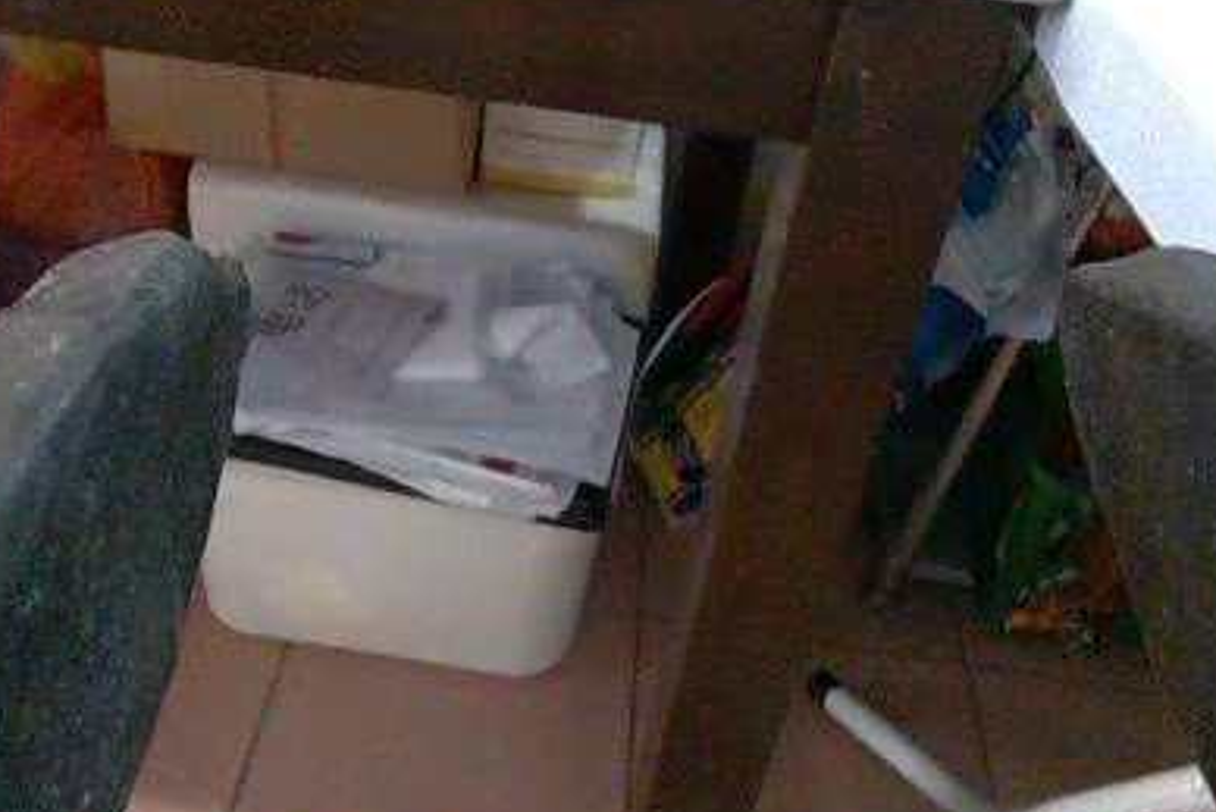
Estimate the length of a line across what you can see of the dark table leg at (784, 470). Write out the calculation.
Physical size: about 6.7 cm
Edge pixels: (724, 453), (860, 493)
Size in the image = sqrt((860 - 724)^2 + (493 - 453)^2) = 142 px
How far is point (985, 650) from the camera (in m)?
1.079
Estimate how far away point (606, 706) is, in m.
0.990
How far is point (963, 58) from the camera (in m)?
0.470
